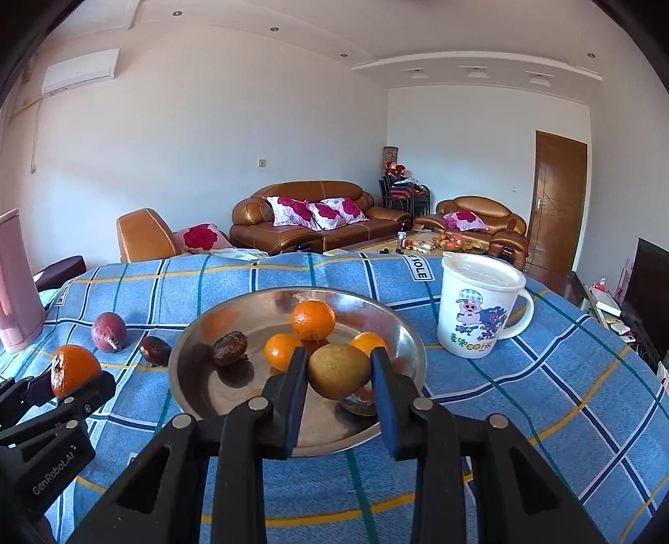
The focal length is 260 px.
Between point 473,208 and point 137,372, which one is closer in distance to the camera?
point 137,372

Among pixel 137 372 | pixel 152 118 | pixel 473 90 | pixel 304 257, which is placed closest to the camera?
pixel 137 372

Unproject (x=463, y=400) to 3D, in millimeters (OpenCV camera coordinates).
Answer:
(114, 102, 198)

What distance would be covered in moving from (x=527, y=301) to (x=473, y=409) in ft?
0.483

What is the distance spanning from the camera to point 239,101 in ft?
6.839

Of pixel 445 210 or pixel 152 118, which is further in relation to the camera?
pixel 445 210

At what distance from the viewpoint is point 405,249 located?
1768 millimetres

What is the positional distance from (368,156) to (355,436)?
14.110ft

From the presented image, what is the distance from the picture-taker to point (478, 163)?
319.5 cm

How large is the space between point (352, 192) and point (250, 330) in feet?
11.132

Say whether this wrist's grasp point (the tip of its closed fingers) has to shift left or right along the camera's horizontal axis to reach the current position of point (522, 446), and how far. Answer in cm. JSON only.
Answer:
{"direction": "right", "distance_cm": 5.4}

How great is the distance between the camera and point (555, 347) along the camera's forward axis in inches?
8.25

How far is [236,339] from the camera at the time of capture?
0.235 metres

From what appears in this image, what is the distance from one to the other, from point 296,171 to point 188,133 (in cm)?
144.2

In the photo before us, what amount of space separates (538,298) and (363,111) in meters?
4.242

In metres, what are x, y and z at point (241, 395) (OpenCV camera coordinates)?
(-0.086, 0.096, 0.204)

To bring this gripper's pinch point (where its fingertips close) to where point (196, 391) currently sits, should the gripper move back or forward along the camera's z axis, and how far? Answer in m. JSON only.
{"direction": "forward", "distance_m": 0.055}

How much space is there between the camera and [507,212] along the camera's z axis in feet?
9.493

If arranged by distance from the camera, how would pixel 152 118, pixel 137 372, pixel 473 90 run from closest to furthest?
pixel 137 372 → pixel 152 118 → pixel 473 90

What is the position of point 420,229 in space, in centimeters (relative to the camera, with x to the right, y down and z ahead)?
(106.6, -75.0, 311.2)

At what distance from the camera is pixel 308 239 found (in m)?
2.168

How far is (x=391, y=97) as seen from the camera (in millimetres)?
3661

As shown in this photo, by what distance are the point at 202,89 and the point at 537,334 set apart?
3004mm

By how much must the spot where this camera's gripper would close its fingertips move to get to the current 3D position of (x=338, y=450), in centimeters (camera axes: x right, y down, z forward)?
(-0.1, 5.7, -0.2)

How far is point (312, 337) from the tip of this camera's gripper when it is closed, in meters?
0.147

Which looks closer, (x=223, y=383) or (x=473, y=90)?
(x=223, y=383)

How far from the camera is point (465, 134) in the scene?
10.398ft
